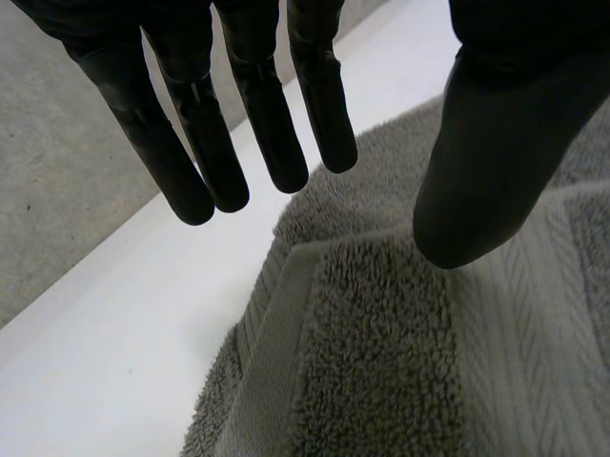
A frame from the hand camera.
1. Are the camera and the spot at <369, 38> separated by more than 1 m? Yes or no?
no
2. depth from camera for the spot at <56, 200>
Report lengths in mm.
531 mm or so.
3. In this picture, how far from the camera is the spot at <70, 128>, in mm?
532 mm or so.
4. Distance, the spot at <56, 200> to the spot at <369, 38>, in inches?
Best guess: 23.8 in.
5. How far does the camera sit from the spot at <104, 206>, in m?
Its depth is about 0.570 m.
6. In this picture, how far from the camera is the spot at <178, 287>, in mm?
The camera is 317 mm from the spot at <178, 287>.
